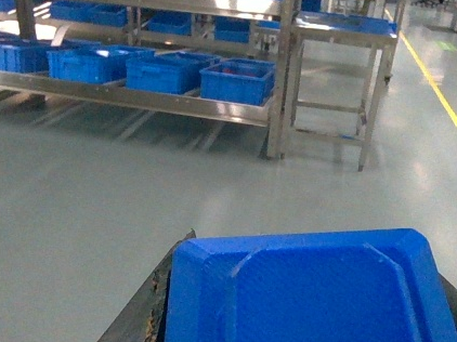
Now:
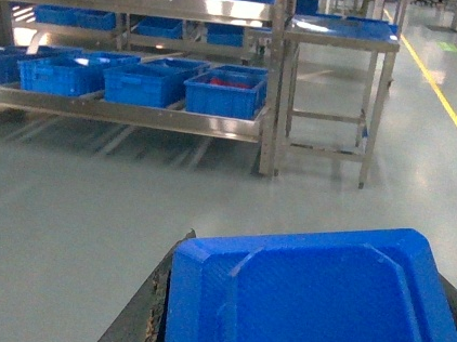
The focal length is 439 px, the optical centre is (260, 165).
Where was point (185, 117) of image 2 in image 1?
[200, 103]
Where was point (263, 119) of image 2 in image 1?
[271, 106]
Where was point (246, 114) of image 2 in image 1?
[256, 100]
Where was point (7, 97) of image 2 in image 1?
[36, 85]
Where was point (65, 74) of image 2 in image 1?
[90, 63]
